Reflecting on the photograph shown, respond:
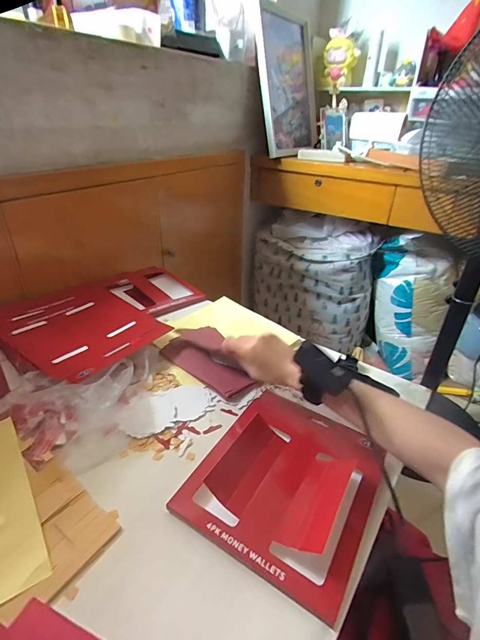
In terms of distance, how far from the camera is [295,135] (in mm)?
1466

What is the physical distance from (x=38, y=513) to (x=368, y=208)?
1214mm

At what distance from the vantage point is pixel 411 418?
0.39 meters

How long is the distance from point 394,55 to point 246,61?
58.3 cm

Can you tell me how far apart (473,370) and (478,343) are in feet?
0.36

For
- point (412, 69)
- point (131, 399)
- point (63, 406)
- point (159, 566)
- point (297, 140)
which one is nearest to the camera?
point (159, 566)

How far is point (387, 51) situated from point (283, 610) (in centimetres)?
171.1

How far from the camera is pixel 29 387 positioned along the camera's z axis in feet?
1.69

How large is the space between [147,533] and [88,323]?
1.304 feet

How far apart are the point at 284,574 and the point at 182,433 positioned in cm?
21.3

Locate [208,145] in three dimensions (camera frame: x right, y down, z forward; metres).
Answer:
(-0.102, -0.567, 1.149)

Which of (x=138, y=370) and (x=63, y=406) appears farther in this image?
(x=138, y=370)

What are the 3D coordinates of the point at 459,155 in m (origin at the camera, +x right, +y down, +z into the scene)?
(0.435, -0.325, 0.702)

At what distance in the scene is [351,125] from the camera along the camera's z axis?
1342 mm

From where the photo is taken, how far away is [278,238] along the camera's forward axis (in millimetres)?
1404

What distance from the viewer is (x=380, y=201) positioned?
116.1 cm

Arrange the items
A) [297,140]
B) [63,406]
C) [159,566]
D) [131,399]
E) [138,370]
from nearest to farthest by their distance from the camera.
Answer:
[159,566], [63,406], [131,399], [138,370], [297,140]

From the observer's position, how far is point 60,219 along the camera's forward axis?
83.5cm

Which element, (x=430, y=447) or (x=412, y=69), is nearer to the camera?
(x=430, y=447)

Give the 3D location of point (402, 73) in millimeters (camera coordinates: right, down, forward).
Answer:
(590, -898, 1290)

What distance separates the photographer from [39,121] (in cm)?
67.5

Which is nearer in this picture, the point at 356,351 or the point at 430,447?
the point at 430,447

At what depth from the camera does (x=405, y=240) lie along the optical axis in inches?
47.81
